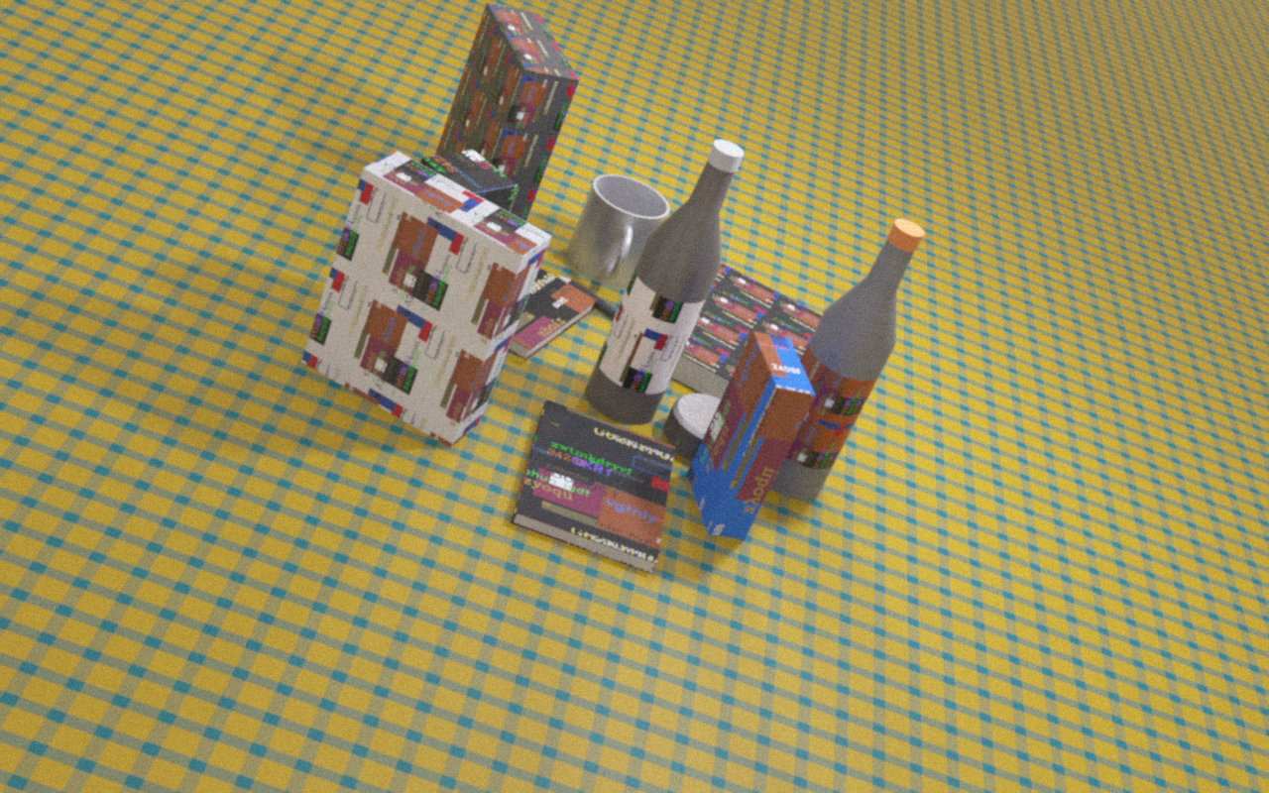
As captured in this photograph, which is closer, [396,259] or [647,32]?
[396,259]

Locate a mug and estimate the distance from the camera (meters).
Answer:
(615,229), 2.094 meters

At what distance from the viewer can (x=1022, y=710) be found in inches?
68.84

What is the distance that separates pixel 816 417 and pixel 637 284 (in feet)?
0.71

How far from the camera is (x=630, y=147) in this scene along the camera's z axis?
2.46m

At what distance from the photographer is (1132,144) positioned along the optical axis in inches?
125.19

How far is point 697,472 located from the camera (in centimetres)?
184.8

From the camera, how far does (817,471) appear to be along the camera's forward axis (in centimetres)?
189.1

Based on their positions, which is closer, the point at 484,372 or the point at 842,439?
the point at 484,372

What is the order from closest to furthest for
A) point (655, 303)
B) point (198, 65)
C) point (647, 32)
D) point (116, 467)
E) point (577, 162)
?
point (116, 467) < point (655, 303) < point (198, 65) < point (577, 162) < point (647, 32)

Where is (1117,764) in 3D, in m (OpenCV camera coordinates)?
(0.439, 0.334, 1.732)

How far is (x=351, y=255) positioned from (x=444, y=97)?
2.294 ft

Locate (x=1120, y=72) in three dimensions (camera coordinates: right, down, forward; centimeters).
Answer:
(88.9, -59.2, 348.8)

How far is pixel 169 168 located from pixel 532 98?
38.9 cm

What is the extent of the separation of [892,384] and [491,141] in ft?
1.75

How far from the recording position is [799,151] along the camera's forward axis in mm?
2646

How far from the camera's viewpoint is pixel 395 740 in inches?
56.34

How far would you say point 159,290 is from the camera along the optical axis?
5.933ft
